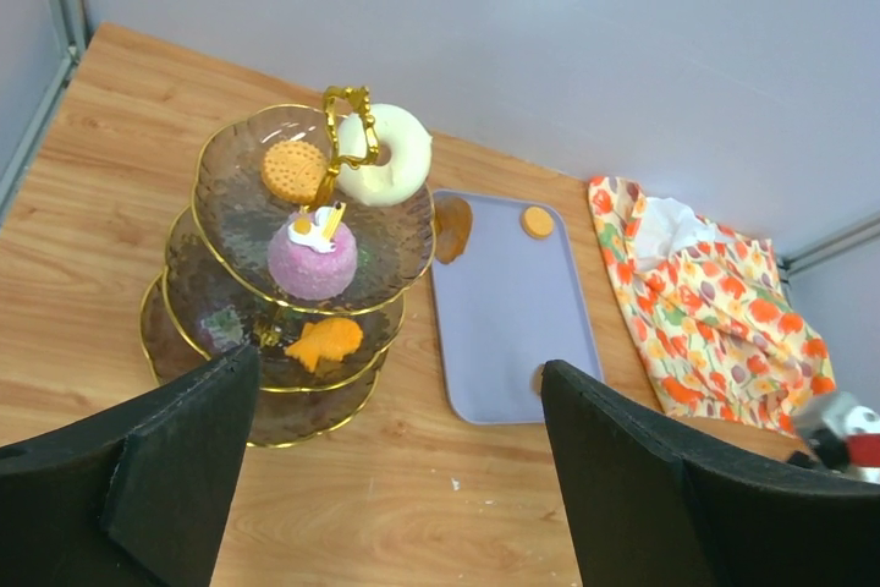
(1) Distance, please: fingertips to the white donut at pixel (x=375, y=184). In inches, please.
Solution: 8.8 in from the fingertips.
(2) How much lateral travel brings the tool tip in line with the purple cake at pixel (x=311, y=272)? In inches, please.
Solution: Approximately 2.2 in to the left.
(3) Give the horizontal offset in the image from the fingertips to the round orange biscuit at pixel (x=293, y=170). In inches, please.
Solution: Close to 2.9 in to the left.
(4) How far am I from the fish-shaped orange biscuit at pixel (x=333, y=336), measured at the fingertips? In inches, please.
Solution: The fish-shaped orange biscuit at pixel (x=333, y=336) is 11.1 in away.
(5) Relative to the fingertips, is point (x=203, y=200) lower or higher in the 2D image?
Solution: In the 2D image, point (x=203, y=200) appears higher than the fingertips.
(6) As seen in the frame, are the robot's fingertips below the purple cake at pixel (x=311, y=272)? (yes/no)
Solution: Yes.
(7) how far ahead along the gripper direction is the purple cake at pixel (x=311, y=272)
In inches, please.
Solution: 5.1 in more.
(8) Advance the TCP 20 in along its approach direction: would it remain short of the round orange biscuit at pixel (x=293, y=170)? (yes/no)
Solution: No.
